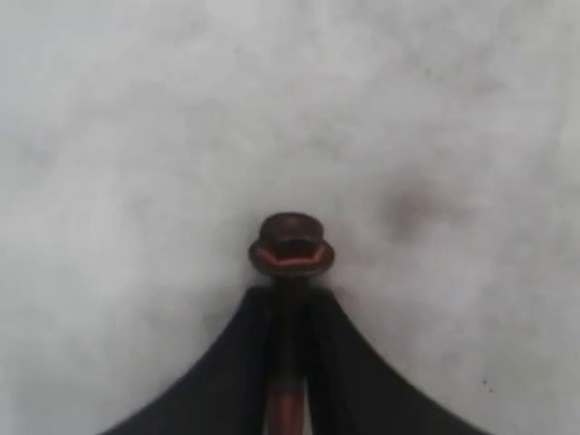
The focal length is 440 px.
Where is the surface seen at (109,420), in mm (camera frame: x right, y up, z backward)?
(-55, -68, -136)

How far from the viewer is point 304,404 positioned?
0.373ft

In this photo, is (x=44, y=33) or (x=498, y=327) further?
(x=498, y=327)

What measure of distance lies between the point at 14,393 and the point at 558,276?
0.162 m

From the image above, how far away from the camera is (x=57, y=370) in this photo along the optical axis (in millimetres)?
131

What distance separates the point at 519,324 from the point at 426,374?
31 millimetres

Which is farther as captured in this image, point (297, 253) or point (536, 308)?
point (536, 308)

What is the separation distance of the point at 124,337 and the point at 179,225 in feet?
0.125

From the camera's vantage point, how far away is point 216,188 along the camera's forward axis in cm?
11.8

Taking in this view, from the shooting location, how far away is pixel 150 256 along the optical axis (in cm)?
12.2

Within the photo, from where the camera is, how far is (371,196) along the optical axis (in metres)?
0.119

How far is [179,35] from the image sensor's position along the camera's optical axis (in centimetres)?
10.7

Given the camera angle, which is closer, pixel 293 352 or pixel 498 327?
pixel 293 352

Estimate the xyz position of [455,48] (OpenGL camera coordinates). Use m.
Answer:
(0.040, 0.036, -0.109)

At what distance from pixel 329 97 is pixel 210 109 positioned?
3.0cm

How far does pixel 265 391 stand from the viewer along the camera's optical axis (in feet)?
0.338

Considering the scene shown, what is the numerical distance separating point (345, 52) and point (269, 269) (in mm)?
56

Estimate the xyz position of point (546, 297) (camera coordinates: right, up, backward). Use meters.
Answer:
(0.073, -0.029, -0.128)

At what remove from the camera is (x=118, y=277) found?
0.124 m

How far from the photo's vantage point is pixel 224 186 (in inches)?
4.63

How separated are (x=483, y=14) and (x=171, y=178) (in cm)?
8.7
